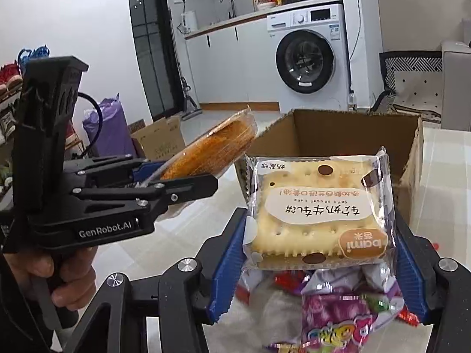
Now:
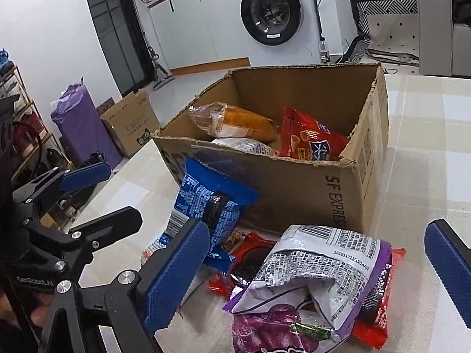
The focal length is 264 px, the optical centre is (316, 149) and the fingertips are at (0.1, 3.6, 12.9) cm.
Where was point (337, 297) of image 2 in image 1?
[389, 278]
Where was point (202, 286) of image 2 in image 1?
[265, 281]
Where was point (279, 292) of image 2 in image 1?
[339, 276]
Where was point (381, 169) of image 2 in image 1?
[416, 200]
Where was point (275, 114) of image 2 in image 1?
[328, 151]
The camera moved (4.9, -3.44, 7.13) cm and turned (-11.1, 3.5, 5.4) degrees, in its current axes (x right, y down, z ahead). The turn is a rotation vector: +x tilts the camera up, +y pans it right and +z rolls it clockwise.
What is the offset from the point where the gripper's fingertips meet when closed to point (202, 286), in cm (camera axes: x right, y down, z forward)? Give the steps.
Match in image 1: (265, 281)
Lens distortion: too large to triangulate
Depth ≈ 22.1 cm
Right of the camera ≈ -11.5 cm
Down from the camera ≈ 13.8 cm
From the fingertips = (right, down, depth) - fingertips = (-11.5, 13.8, 22.1) - (0.1, 3.6, 12.9) = (-11.6, 10.2, 9.2) cm
Between the fingers? no
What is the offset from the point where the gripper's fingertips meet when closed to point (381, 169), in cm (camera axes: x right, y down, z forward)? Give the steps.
Match in image 1: (416, 200)
Lens distortion: too large to triangulate
Depth ≈ 28.8 cm
Right of the camera = (x - centre x) · depth / focal length = (381 - 316) · 28.8 / 264 = 7.1 cm
Down from the camera = (y - centre y) · depth / focal length = (169 - 149) · 28.8 / 264 = 2.2 cm
From the fingertips = (right, down, depth) - fingertips = (7.1, 2.2, 28.8) - (0.1, 3.6, 12.9) = (7.0, -1.4, 15.9) cm
Between the fingers? no
